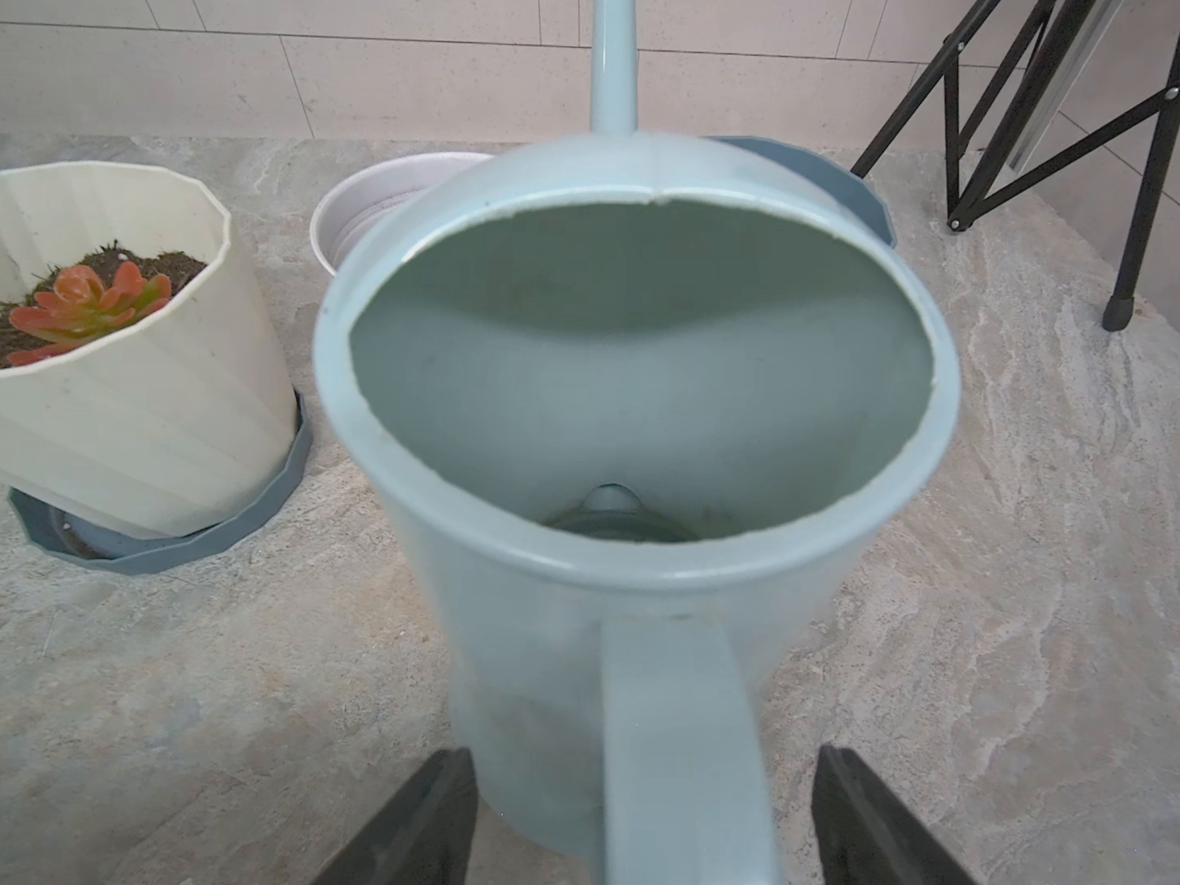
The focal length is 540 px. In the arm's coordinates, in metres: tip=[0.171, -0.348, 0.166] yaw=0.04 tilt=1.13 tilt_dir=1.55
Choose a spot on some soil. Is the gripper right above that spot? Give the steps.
Soil: at (173, 263)
Where the gripper would land: (603, 846)
Offset right in the picture ≈ -0.225 m
Offset up in the picture ≈ 0.219 m
Picture right, in the arm's axes = (cos(yaw), sin(yaw)) = (cos(0.04), sin(0.04)) = (0.999, 0.040)
Picture up, in the arm's axes = (-sin(yaw), cos(yaw)) = (-0.040, 0.999)
Move = offset right · picture right + offset up · picture up = -0.225 · (0.999, 0.040) + 0.219 · (-0.040, 0.999) = (-0.234, 0.210) m
Goal = tip + move = (0.171, -0.348) + (-0.234, 0.210) = (-0.063, -0.138) m
Length of the move = √((-0.234)² + 0.210²) = 0.314 m
Lined up (within 0.02 m)? 0.314 ≥ 0.02, so no
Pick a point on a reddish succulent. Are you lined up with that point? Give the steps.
Reddish succulent: at (81, 310)
Where the gripper would land: (603, 846)
Offset right in the picture ≈ -0.226 m
Offset up in the picture ≈ 0.164 m
Picture right, in the arm's axes = (cos(yaw), sin(yaw)) = (cos(0.04), sin(0.04)) = (0.999, 0.040)
Picture up, in the arm's axes = (-sin(yaw), cos(yaw)) = (-0.040, 0.999)
Move = offset right · picture right + offset up · picture up = -0.226 · (0.999, 0.040) + 0.164 · (-0.040, 0.999) = (-0.232, 0.155) m
Goal = tip + move = (0.171, -0.348) + (-0.232, 0.155) = (-0.061, -0.193) m
Length of the move = √((-0.232)² + 0.155²) = 0.279 m
Lined up (within 0.02 m)? 0.279 ≥ 0.02, so no
